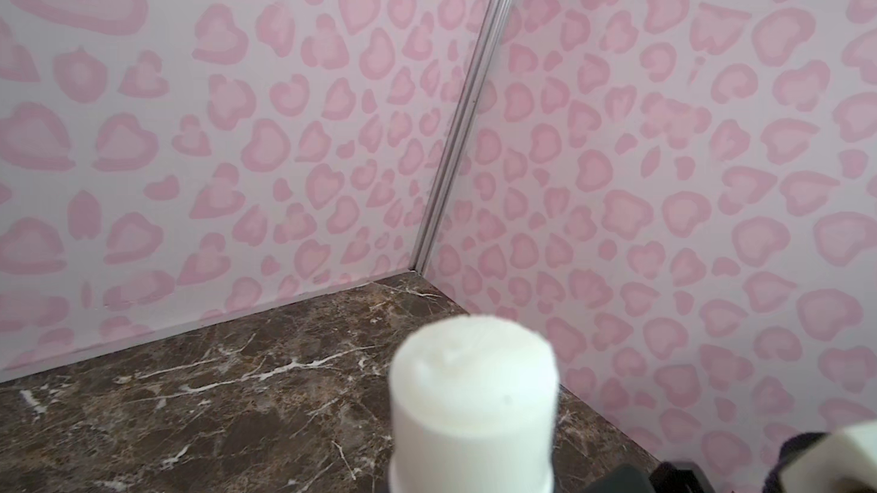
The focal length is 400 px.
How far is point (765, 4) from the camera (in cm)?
58.6
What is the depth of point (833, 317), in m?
0.581
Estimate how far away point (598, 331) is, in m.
0.772
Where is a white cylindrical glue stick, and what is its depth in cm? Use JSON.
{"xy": [446, 443], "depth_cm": 5.0}
